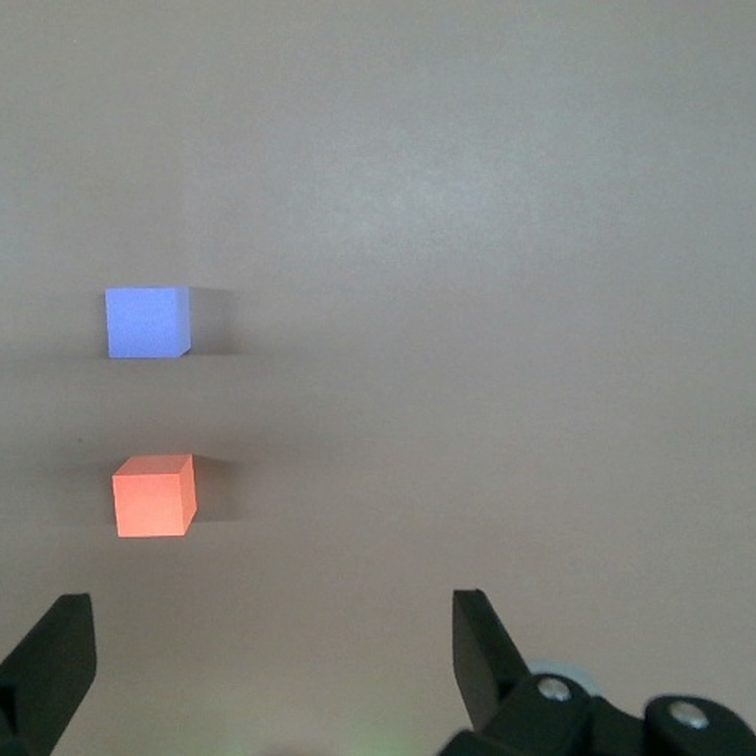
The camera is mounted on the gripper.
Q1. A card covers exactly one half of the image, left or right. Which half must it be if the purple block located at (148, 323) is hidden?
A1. Left.

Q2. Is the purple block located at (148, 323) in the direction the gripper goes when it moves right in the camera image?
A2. No.

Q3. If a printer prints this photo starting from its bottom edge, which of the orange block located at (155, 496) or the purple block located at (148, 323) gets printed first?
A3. The orange block.

